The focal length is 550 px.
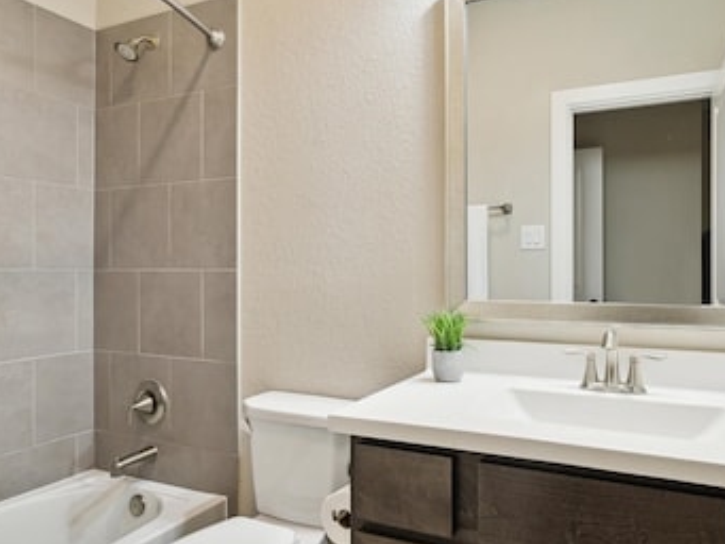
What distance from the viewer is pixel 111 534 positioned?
6.48 feet

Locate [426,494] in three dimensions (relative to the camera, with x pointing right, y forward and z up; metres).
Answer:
(0.12, 0.97, -0.40)

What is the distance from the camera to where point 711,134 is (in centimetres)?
124

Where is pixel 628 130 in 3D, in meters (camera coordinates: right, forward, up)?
(0.65, 1.32, 0.34)

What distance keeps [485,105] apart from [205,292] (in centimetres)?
111

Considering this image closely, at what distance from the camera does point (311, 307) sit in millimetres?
1748

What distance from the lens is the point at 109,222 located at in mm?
2173

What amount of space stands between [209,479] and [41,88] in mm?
1494

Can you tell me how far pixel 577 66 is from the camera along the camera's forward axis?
1.38m

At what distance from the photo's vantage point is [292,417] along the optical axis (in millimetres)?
1577

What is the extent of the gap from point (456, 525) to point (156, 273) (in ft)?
4.89

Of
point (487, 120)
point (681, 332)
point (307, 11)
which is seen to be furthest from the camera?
point (307, 11)

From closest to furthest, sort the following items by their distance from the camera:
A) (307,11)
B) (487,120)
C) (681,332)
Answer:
(681,332)
(487,120)
(307,11)

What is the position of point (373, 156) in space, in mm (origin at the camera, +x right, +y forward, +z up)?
(38, 1643, 339)

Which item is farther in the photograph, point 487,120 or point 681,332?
point 487,120

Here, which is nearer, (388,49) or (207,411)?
(388,49)

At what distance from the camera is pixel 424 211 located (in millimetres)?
1566

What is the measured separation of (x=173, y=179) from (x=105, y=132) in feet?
1.34

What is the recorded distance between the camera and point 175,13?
2033 mm

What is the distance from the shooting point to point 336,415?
1049mm

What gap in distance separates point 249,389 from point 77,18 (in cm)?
155

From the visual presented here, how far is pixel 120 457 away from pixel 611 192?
1.93 m

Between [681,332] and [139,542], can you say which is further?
[139,542]
